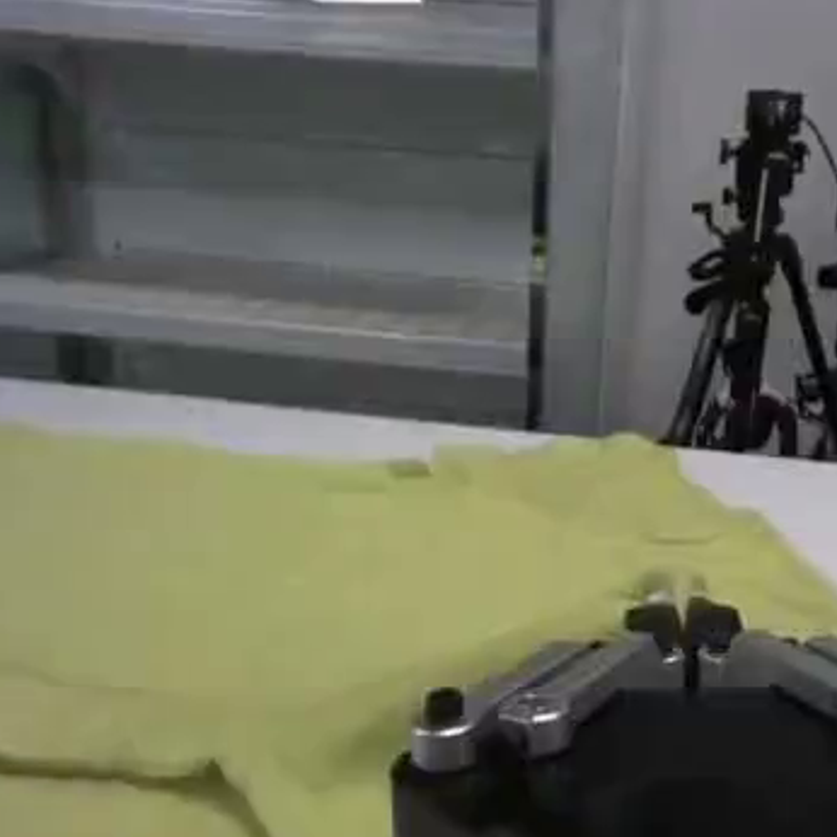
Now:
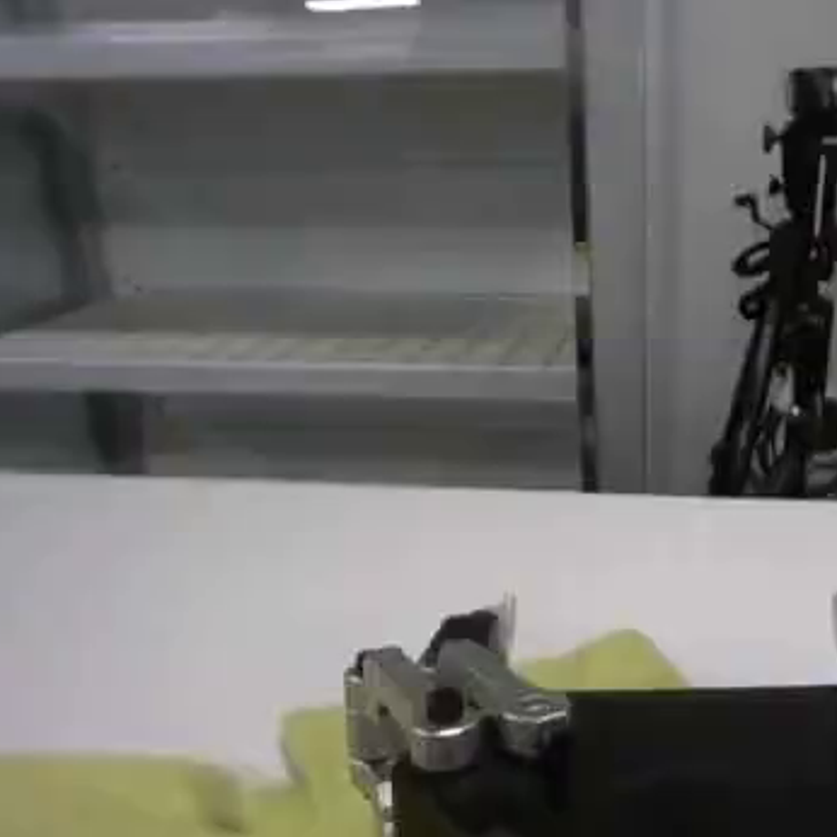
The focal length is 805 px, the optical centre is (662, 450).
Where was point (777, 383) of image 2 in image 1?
[719, 380]
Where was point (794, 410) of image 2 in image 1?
[731, 403]
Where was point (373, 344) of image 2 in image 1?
[343, 313]
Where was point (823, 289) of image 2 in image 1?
[765, 293]
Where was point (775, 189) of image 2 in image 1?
[728, 199]
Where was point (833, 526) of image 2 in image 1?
[721, 470]
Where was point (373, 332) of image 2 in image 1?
[344, 302]
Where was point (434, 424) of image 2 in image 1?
[396, 398]
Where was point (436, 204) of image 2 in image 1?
[415, 189]
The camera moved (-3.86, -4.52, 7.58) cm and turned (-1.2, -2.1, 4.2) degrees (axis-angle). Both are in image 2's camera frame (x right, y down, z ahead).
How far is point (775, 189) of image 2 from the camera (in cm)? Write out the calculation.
In image 1: (728, 199)
Lens distortion: small
Without the rotation = (728, 199) rotated by (1.2, 2.1, -4.2) degrees = (739, 174)
Shift in x = 739 - 775 = -36 px
Pixels from centre = 739 - 662 = 77 px
Depth = (focal length * move right - pixels from centre * move ahead) / shift = (805 * (-3.86) - 77 * 7.58) / (-36) = (-3107.3 - 583.66) / (-36) = -3690.96 / (-36) = 102.5 cm
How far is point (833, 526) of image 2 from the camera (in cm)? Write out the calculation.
In image 1: (721, 470)
Lens distortion: small
Without the rotation = (721, 470) rotated by (1.2, 2.1, -4.2) degrees = (751, 448)
Shift in x = 751 - 833 = -82 px
Pixels from centre = 751 - 662 = 89 px
Depth = (focal length * move right - pixels from centre * move ahead) / shift = (805 * (-3.86) - 89 * 7.58) / (-82) = (-3107.3 - 674.62) / (-82) = -3781.92 / (-82) = 46.1 cm
